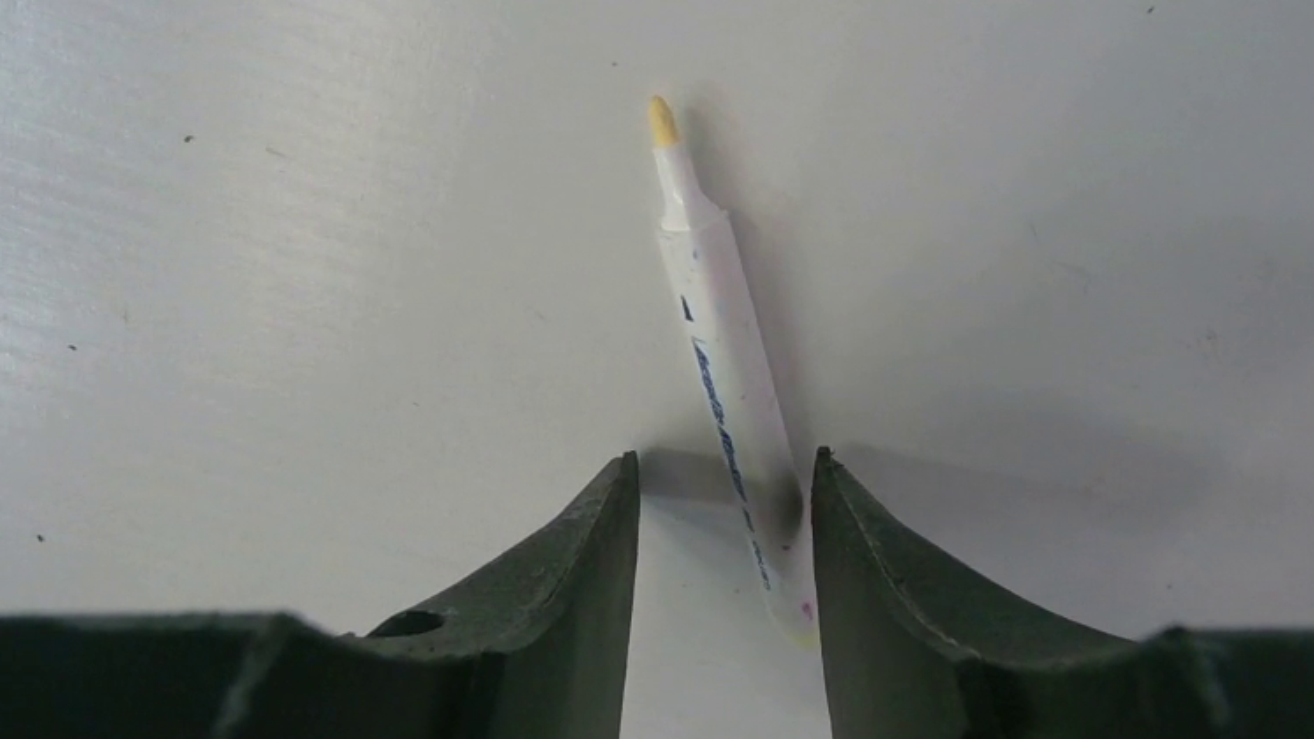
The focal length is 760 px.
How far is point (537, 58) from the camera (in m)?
0.12
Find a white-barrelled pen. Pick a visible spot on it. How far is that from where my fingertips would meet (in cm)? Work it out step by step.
Where the fingertips would meet: pixel (727, 469), depth ≈ 14.9 cm
White-barrelled pen: pixel (695, 238), depth ≈ 13.3 cm
Forward = object depth − fingertip depth = 13.3 − 14.9 = -1.6 cm
Right of the fingertips ≈ -0.5 cm
Down from the fingertips ≈ -4.2 cm
Straight-line distance = √(forward² + right² + down²) = √((-1.6)² + (-0.5)² + (-4.2)²) = 4.5 cm
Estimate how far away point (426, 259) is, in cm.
13.4
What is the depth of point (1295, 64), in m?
0.13
